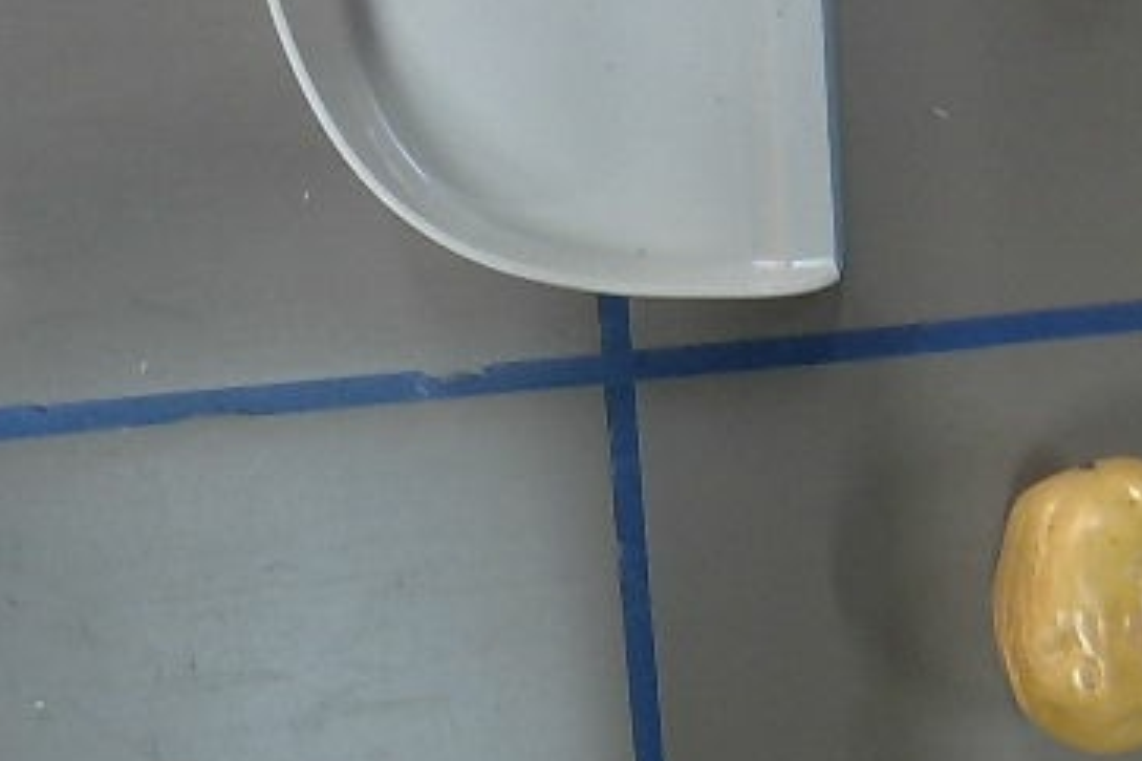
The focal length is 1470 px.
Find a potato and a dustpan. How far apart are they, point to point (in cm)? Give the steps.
Potato: pixel (1099, 586), depth ~ 43.6 cm
Dustpan: pixel (555, 48), depth ~ 45.3 cm
Gap across the image ~ 23.2 cm
Depth gap = 45.3 - 43.6 = 1.7 cm
Straight-line distance = sqrt(gap across the image**2 + depth gap**2) = sqrt(23.2**2 + 1.7**2) = 23.3 cm
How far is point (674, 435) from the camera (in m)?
0.478
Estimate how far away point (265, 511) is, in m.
0.482
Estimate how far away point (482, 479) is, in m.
0.480
